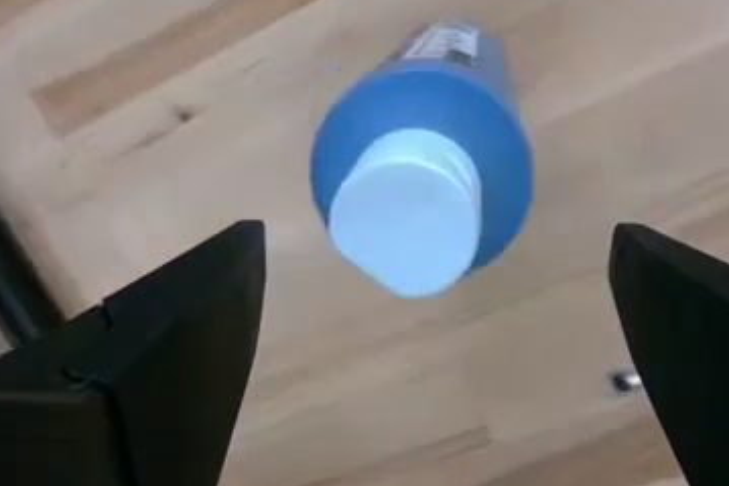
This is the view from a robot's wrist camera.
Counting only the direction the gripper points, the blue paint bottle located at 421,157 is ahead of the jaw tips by 1.2 centimetres.
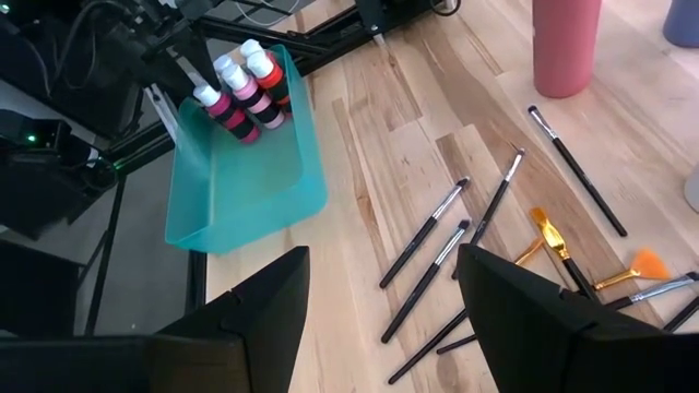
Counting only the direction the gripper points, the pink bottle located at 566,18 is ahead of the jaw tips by 21.3 centimetres.
